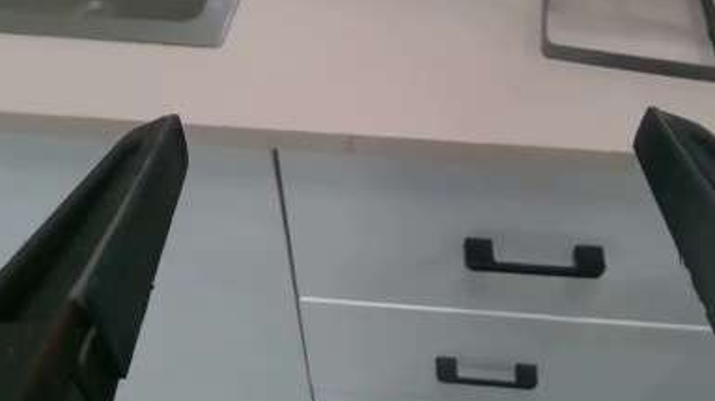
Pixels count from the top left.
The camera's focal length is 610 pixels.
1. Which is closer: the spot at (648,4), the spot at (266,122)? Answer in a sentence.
The spot at (648,4) and the spot at (266,122) differ in depth, and the closer of them is the spot at (266,122).
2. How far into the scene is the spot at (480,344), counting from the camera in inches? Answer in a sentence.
The spot at (480,344) appears at a camera distance of 23.0 inches.
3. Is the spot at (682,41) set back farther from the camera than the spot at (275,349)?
No
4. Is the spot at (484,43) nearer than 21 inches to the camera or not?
Yes
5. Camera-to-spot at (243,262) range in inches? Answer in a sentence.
The camera is separated from the spot at (243,262) by 18.9 inches.
